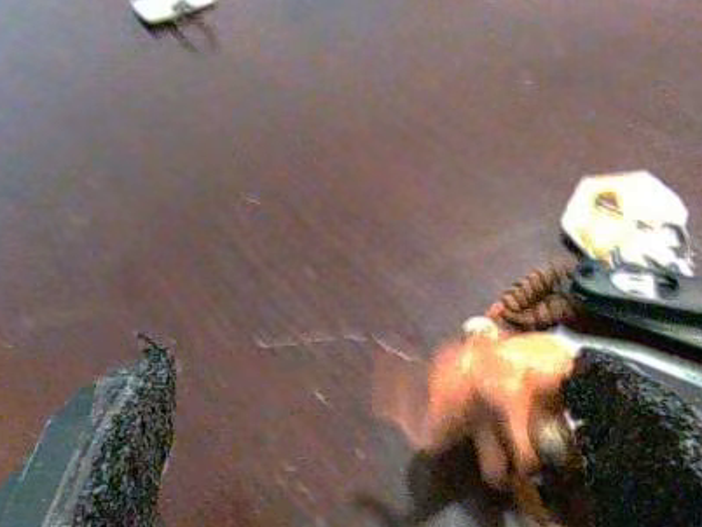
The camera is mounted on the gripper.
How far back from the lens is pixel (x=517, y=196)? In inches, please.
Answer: 6.4 in.
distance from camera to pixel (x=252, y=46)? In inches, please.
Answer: It's roughly 8.7 in from the lens.
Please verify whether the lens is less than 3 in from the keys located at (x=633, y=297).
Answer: No
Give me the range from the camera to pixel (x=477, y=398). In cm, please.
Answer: 10.8 cm or so.
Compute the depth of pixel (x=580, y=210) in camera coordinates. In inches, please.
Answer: Estimated at 6.1 in.
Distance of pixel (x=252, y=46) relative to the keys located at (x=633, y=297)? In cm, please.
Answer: I get 14.1 cm.
